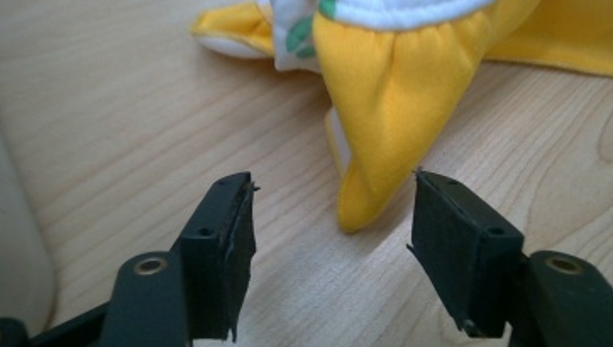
Input: depth from camera for the surface at 351,300
I need it in centimeters.
Output: 12.2 cm
Input: which is nearer, the surface at 420,192 or the surface at 347,222
Output: the surface at 420,192
Input: What distance separates the surface at 480,102 from the camera (centimeters)?
Output: 16.5 cm
Input: How far does the camera sit from the surface at 290,175 (centimeters)?
Output: 14.8 cm
Input: Does the surface at 490,151 sit beyond the 20 cm mark from the camera?
Output: no
Input: How far does the camera sit from the surface at 14,151 (centimeters)?
Output: 15.9 cm
Input: How far would I have to move to get from the surface at 14,151 to the surface at 480,102 in a straight line (centimeters)?
Output: 20.8 cm
